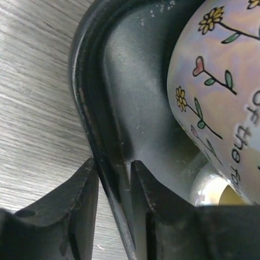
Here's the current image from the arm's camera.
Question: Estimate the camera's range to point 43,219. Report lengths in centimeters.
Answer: 6.6 centimeters.

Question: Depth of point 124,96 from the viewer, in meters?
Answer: 0.130 meters.

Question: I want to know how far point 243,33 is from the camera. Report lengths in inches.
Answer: 3.3 inches.

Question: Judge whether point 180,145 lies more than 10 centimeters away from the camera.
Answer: Yes.

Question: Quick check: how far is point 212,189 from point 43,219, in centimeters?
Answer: 11.4 centimeters.

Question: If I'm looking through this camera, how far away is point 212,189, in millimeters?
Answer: 155 millimeters.

